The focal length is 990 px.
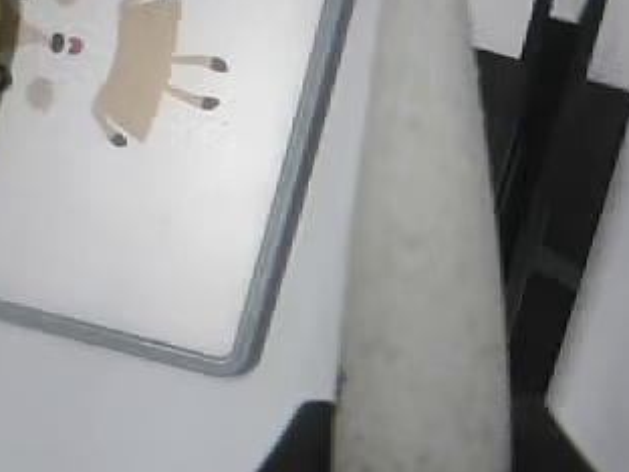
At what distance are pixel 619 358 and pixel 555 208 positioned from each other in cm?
6.5

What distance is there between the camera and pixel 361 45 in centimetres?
39.7

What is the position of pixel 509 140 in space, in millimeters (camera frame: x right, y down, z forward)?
(53, -26, 266)

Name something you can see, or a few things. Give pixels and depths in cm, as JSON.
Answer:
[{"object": "black slotted knife stand", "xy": [549, 130], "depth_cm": 26.6}]

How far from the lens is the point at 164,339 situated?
0.402 meters

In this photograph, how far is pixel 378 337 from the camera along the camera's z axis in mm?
90

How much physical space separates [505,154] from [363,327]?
183 millimetres

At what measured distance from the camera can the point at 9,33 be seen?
412mm

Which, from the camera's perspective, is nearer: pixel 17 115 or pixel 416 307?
pixel 416 307

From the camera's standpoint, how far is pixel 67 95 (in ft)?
1.340

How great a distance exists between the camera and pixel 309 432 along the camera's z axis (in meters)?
0.107

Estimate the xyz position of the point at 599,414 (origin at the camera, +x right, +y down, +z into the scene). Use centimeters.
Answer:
(11.3, 7.1, 38.2)

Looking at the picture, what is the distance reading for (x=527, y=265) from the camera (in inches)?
10.40

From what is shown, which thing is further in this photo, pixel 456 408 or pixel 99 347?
pixel 99 347

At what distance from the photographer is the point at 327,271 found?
0.399 metres

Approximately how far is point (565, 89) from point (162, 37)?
0.626 feet

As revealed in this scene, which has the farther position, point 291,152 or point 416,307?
point 291,152

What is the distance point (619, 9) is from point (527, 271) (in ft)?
0.550
